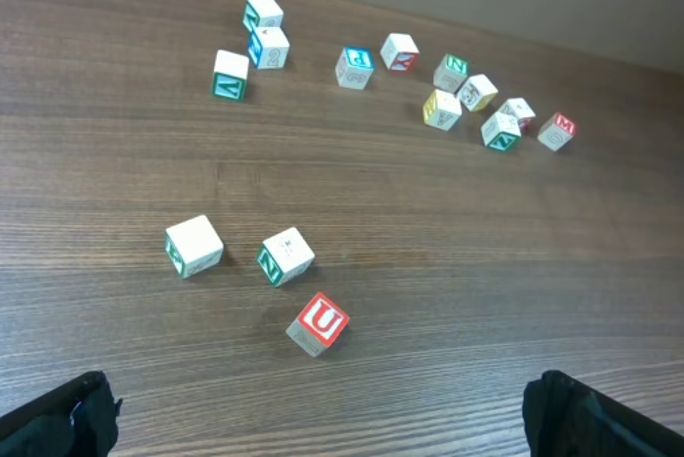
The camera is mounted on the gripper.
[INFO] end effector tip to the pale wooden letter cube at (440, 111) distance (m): 0.442
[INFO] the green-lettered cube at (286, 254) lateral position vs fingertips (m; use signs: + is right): -0.030
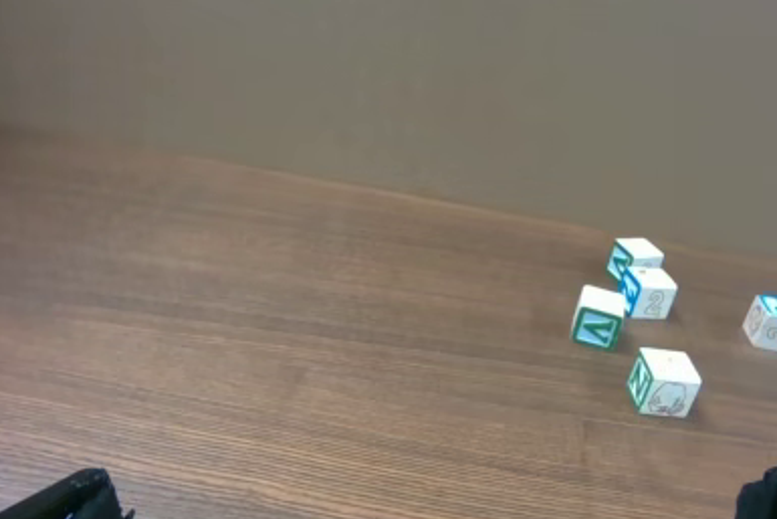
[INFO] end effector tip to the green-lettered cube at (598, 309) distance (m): 0.356
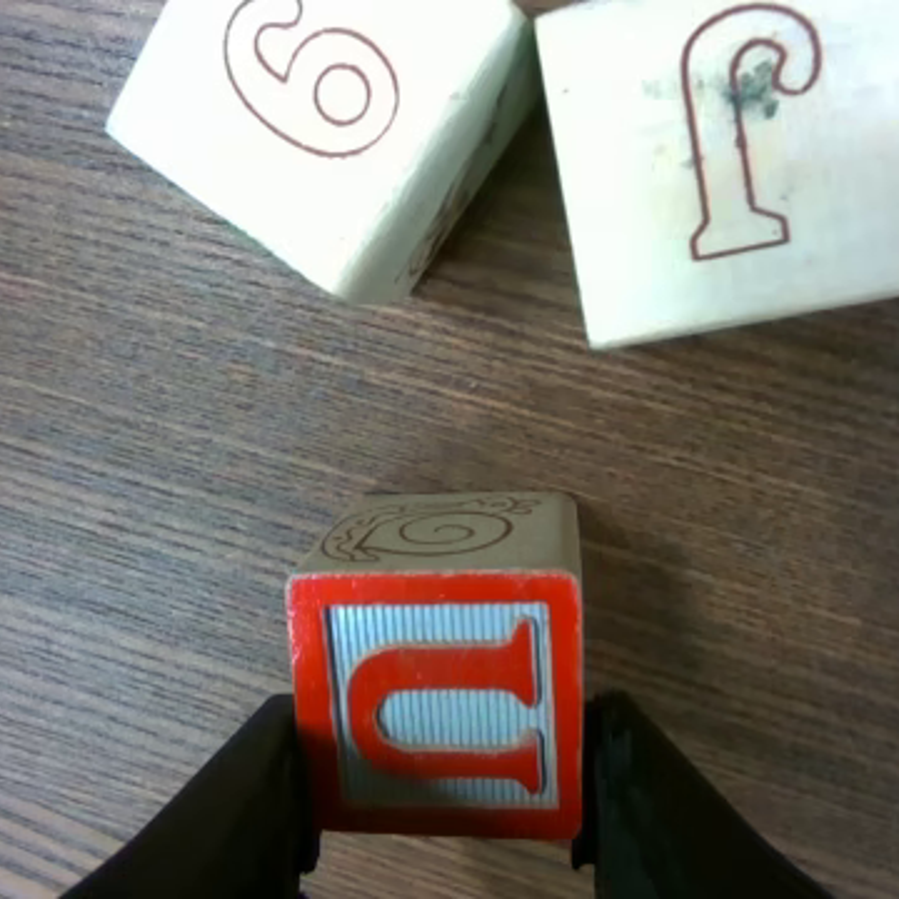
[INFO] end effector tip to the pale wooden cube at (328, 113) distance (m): 0.069
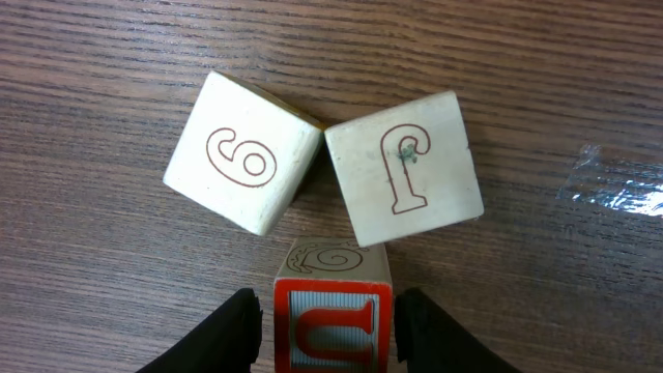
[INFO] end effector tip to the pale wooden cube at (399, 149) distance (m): 0.049
